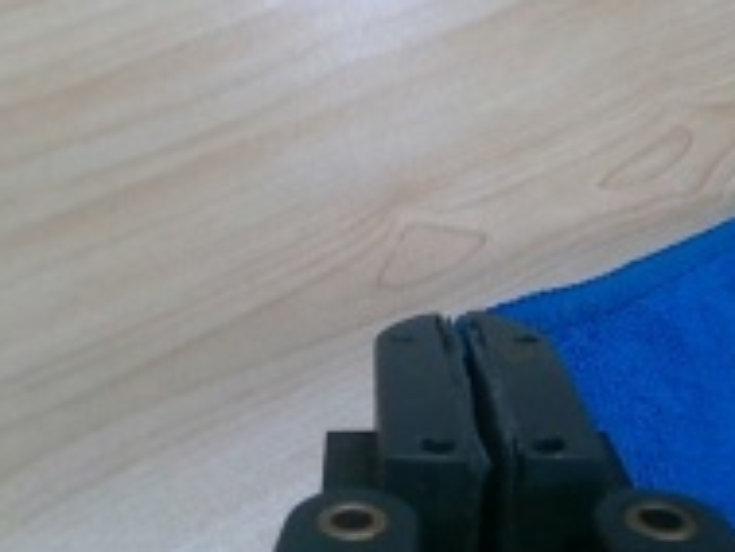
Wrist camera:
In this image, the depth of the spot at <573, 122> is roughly 23.7cm.
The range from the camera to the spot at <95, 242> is 19.7cm.
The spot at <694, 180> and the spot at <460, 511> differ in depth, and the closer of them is the spot at <460, 511>.
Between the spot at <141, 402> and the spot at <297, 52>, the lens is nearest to the spot at <141, 402>.
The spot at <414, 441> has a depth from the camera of 8.2cm.
